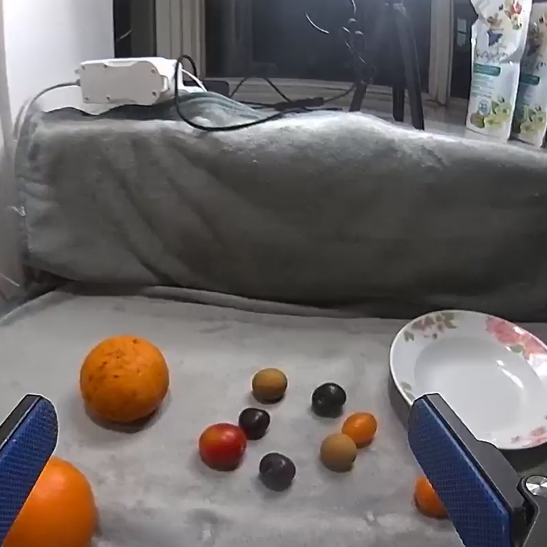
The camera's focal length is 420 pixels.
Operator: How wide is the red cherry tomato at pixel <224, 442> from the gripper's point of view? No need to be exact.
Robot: 3cm
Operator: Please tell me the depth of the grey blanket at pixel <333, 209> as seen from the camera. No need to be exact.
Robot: 39cm
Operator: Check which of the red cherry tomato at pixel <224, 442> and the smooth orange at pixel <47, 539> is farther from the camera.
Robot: the red cherry tomato
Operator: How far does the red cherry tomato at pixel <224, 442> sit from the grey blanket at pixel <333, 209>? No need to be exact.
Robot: 23cm
